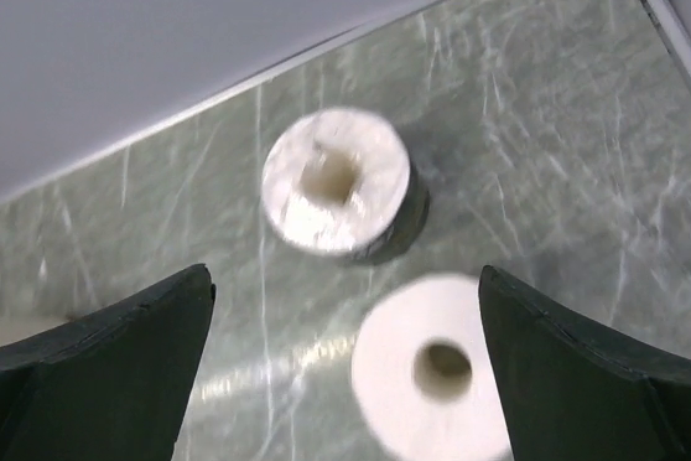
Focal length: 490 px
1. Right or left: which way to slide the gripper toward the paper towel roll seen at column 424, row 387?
right
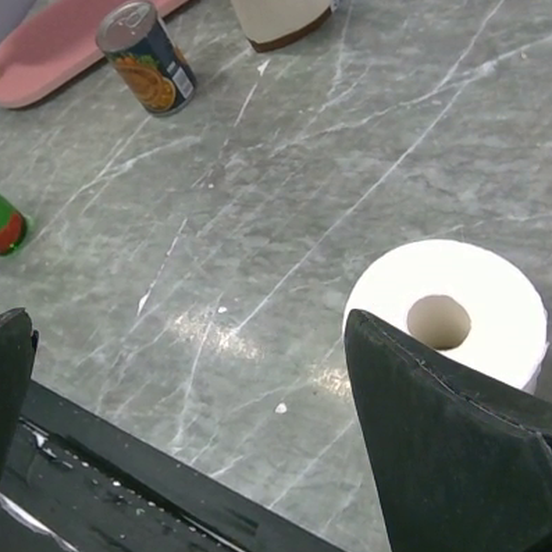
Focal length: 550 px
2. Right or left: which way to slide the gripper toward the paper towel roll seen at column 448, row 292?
right
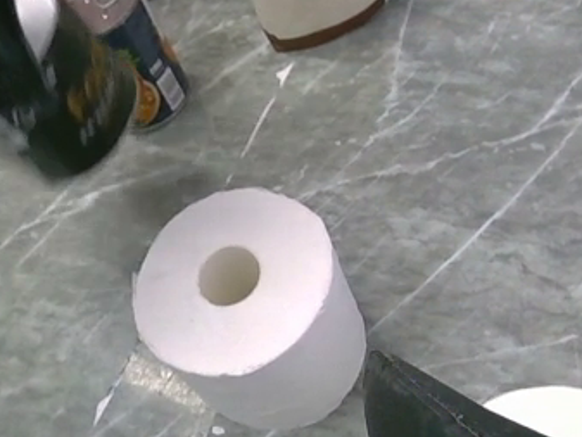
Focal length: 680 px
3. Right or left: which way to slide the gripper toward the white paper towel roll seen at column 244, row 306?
right
